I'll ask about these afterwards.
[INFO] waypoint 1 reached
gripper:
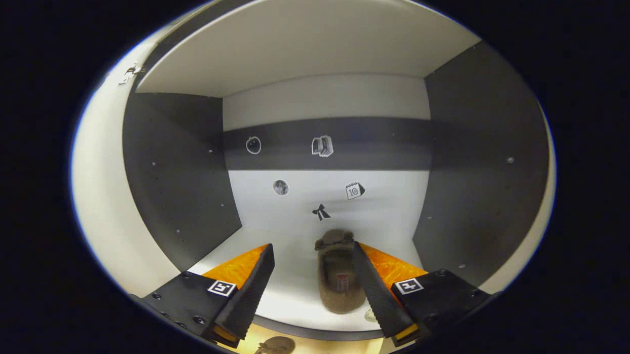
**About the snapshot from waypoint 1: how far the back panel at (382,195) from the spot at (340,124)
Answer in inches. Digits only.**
7.6

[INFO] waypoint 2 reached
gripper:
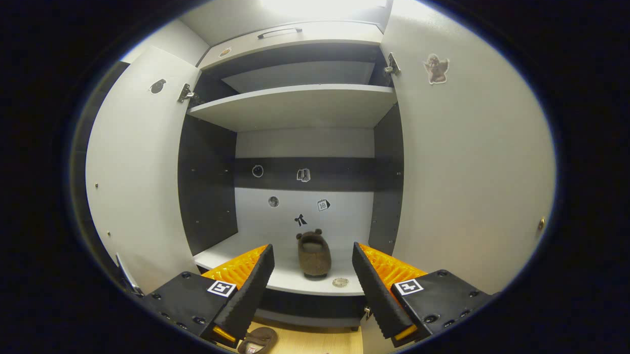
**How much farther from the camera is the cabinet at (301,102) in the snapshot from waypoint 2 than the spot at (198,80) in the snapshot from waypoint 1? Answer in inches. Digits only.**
4.8

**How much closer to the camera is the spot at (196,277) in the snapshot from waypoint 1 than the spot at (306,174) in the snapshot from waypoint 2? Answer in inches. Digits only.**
18.6

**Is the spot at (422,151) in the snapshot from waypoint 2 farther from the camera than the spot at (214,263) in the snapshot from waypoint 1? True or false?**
false

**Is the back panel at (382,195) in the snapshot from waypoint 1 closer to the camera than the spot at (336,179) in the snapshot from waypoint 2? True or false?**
true

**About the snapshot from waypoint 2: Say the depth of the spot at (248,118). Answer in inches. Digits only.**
15.7

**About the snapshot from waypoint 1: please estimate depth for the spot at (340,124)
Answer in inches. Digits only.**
12.3

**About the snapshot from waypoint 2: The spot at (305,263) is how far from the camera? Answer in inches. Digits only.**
12.0

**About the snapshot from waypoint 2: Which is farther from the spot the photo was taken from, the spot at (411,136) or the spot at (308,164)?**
spot at (308,164)

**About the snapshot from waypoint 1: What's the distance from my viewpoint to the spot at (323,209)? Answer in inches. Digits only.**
14.7

